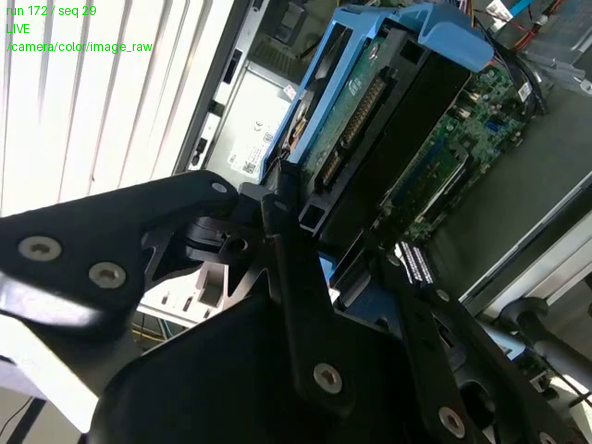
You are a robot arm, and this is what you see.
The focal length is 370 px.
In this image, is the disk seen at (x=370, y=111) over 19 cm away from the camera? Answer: No.
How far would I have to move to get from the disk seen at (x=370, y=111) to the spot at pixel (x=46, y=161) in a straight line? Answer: 55 cm.
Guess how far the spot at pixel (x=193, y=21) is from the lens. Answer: 42 cm.
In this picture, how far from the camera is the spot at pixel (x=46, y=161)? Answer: 51 cm.
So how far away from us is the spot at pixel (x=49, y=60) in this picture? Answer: 44 cm.
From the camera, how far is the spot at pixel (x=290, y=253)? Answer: 9 cm.
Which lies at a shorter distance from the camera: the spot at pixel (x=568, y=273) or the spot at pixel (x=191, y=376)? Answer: The spot at pixel (x=191, y=376).
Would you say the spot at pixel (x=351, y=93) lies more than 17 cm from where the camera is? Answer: No.
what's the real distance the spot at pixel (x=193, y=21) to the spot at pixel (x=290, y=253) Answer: 42 cm.
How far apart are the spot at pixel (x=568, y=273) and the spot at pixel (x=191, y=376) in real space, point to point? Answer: 72 cm.
